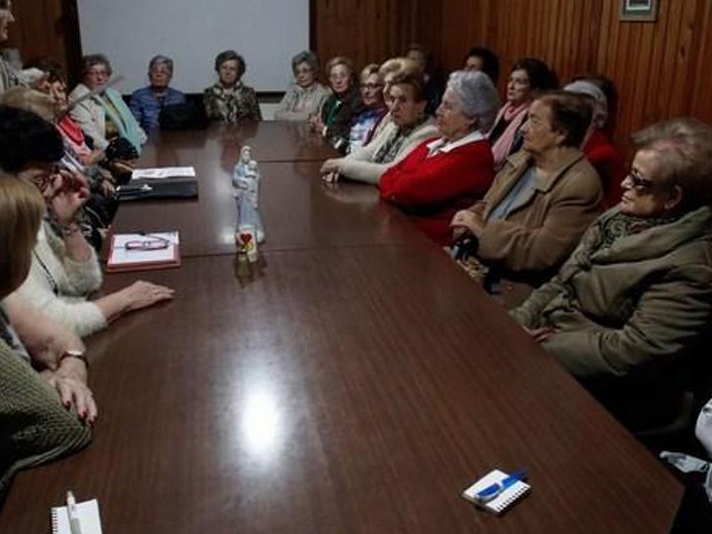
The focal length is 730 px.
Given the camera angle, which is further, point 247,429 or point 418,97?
point 418,97

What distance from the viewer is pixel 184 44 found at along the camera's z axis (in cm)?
620

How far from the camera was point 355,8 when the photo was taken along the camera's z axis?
20.9ft

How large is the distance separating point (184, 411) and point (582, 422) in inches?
27.6

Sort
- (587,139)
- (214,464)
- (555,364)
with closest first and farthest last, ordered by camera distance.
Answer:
(214,464) → (555,364) → (587,139)

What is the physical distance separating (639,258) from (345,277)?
2.43ft

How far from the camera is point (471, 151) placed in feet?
9.08

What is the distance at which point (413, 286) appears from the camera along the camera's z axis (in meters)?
1.92

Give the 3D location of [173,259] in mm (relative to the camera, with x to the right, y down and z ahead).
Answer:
(-519, -21, 2078)

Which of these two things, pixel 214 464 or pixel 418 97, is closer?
pixel 214 464

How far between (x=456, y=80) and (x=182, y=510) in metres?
2.12

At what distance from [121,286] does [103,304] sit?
23 centimetres

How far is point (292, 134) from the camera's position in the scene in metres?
4.64

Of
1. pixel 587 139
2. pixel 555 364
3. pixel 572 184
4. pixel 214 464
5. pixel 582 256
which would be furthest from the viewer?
pixel 587 139

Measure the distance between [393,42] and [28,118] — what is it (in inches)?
202

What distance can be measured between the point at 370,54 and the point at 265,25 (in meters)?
0.95

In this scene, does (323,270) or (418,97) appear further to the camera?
(418,97)

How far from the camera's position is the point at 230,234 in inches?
92.7

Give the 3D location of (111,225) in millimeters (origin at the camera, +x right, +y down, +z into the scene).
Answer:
(-829, -140, 2468)

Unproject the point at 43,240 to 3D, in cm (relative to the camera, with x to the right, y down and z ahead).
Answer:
(-77, -7, 180)

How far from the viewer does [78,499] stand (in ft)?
3.49

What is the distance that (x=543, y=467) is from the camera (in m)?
1.15

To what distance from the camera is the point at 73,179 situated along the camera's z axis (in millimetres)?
2004
